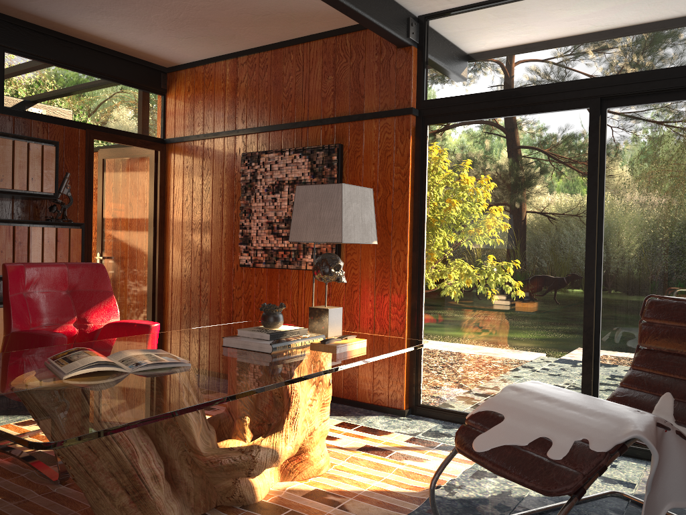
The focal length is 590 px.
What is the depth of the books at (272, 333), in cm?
263.3
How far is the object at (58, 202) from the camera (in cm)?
413.4
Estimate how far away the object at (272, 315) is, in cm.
264.8
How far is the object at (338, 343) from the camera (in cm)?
256.2
